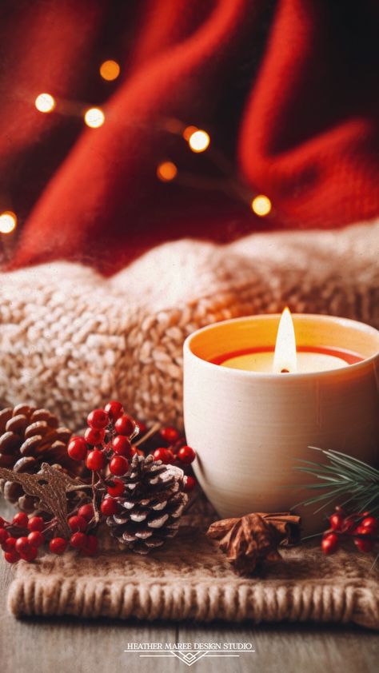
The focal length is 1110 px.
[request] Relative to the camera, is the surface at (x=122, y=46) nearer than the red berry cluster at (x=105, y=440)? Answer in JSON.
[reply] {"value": false}
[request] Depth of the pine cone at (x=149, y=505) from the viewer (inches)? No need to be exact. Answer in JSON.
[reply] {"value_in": 20}
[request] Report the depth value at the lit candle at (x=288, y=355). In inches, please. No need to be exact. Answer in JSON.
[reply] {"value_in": 21}
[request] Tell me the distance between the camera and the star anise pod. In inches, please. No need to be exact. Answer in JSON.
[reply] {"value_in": 19}
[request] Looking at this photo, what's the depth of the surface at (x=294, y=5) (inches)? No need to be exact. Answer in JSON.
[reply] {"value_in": 23}
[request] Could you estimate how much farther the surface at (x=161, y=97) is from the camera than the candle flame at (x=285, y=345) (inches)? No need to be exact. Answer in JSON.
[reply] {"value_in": 3}
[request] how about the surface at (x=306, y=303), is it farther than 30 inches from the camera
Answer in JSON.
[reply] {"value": false}
